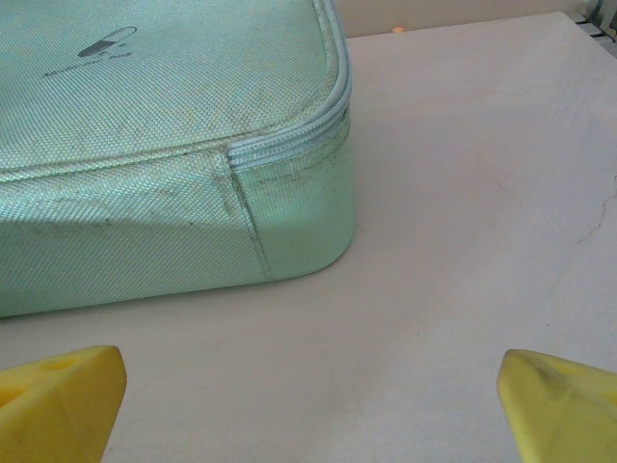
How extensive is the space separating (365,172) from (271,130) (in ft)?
0.397

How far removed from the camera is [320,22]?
0.608 feet

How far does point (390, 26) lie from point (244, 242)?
34.6 cm

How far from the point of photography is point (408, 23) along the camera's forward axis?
1.311 ft

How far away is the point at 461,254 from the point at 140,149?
15.9 centimetres

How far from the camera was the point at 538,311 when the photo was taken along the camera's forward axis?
17.2 cm

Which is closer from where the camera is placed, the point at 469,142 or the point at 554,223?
the point at 554,223

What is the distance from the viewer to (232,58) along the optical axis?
0.172 meters

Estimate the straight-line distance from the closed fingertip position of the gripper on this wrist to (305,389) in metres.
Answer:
0.075

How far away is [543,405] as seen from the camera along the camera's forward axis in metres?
0.078

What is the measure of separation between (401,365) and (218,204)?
0.103 metres

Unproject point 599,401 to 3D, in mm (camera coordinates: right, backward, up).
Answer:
(52, -66, -30)

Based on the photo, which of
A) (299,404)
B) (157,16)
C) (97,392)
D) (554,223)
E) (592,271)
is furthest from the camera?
(157,16)

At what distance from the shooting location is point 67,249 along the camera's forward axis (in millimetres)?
159

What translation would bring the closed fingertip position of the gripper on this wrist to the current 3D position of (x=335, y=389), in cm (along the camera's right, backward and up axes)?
(1.1, -6.6, -3.3)

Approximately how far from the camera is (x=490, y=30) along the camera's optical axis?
14.10 inches

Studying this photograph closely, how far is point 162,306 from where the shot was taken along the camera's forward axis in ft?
0.639

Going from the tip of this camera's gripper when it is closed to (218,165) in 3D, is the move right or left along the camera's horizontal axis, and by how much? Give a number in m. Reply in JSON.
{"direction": "left", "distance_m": 0.033}

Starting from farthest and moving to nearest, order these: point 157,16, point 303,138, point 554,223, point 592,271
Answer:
point 157,16
point 554,223
point 592,271
point 303,138

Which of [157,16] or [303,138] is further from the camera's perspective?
[157,16]

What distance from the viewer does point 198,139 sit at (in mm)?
137

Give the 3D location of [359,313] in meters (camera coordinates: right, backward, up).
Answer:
(0.026, -0.181, -0.040)

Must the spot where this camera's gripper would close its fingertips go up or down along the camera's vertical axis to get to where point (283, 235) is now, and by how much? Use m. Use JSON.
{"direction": "up", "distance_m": 0.032}

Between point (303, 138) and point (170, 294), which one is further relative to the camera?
point (170, 294)

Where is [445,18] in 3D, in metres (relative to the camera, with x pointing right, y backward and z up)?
(0.148, -0.394, 0.222)

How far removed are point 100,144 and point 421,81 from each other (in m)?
0.257
